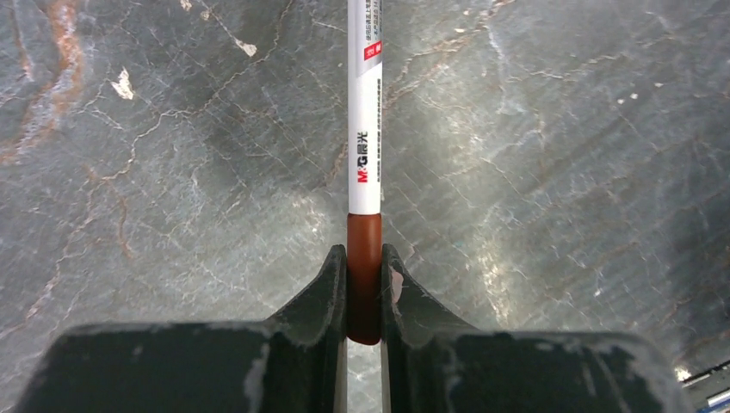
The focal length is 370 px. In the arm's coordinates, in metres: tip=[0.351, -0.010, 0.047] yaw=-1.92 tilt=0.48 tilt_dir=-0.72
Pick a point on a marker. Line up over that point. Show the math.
Marker: at (363, 260)
Going straight down, the gripper lands at: (352, 214)
Error right in the image ~ -0.006 m (as if seen from straight overhead; perspective puts the point's pixel right of the landing spot)
Error up in the image ~ 0.017 m (as if seen from straight overhead; perspective puts the point's pixel below the landing spot)
Image right, in the arm's axes = (cos(yaw), sin(yaw)) = (cos(-1.92), sin(-1.92)) = (-0.342, -0.940)
Image up, in the arm's axes = (-sin(yaw), cos(yaw)) = (0.940, -0.342)
Move = error right * image right + error up * image up = -0.006 * (-0.342, -0.940) + 0.017 * (0.940, -0.342) = (0.018, 0.000) m
Target = tip + move = (0.351, -0.010) + (0.018, 0.000) = (0.369, -0.010) m
Length of the move = sqrt(0.018**2 + 0.000**2) = 0.018 m
Lined up before the move (within 0.02 m)? 0.018 < 0.02, so yes
